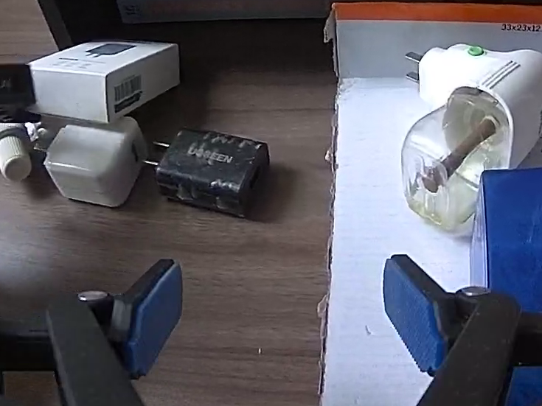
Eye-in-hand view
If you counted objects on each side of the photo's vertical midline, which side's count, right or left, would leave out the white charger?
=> Right.
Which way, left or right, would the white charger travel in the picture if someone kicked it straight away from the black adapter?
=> Left.
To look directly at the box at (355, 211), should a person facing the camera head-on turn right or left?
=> Left.
